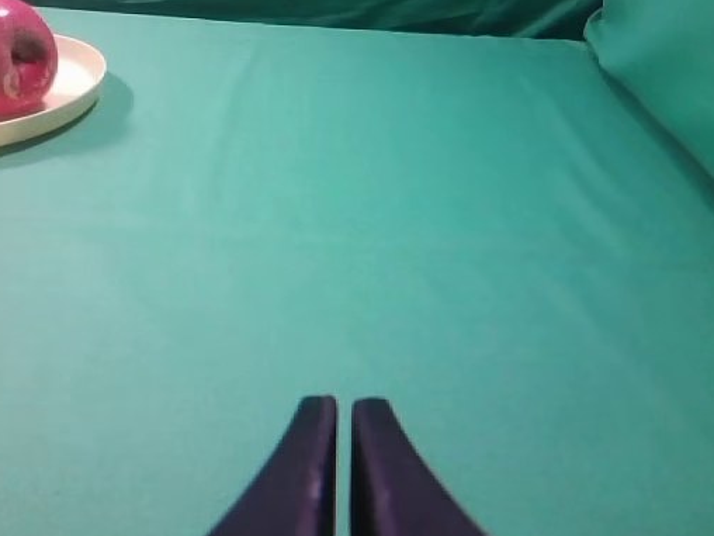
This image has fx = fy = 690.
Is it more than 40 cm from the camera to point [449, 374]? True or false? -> False.
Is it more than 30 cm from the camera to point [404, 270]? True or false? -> True.
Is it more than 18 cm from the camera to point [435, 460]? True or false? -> True.
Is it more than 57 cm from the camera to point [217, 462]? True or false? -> False.
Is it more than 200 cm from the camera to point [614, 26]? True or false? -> False.
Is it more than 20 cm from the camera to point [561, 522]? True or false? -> True.
